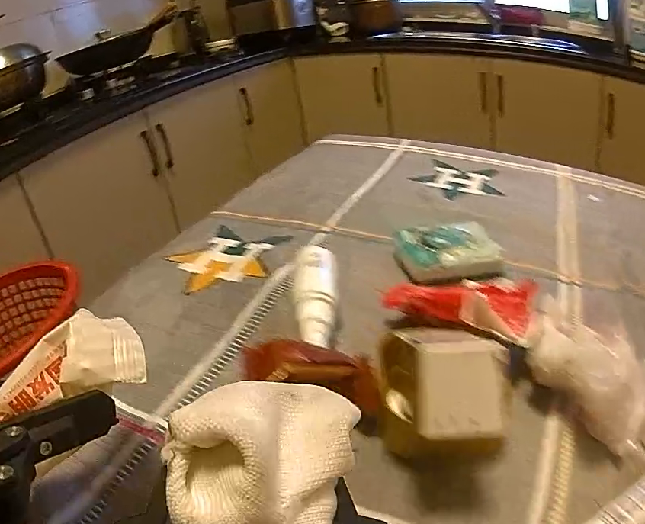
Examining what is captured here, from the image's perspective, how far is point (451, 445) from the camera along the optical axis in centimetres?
19.9

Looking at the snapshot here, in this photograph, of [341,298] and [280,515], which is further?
[341,298]

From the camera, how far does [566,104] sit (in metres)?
1.288

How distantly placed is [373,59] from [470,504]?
1570 mm

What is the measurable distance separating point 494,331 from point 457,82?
141.2 cm

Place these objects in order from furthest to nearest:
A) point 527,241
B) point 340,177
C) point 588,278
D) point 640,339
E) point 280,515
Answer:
point 340,177 → point 527,241 → point 588,278 → point 640,339 → point 280,515

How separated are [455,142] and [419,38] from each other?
1.251ft

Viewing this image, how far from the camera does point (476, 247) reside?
33.6 cm

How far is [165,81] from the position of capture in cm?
117.4

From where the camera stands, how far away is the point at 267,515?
0.268 ft

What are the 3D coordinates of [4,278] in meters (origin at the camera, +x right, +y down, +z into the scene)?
(-0.338, 0.003, 0.419)

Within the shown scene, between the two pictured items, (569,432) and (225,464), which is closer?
(225,464)

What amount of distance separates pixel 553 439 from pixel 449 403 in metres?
0.094

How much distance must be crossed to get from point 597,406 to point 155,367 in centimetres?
25.6

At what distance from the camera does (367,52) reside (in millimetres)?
1522

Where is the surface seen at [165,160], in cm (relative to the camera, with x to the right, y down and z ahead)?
(-40.3, -28.2, 118.0)

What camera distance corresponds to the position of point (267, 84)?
60.57 inches

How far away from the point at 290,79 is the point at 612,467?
1686 mm

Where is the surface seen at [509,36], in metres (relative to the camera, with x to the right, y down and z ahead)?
(0.721, -0.869, 1.520)

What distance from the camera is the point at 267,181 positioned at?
52.7 cm

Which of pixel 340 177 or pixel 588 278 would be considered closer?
pixel 588 278

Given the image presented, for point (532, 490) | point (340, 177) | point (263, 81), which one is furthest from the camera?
point (263, 81)

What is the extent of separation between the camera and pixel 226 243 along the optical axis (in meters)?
0.410
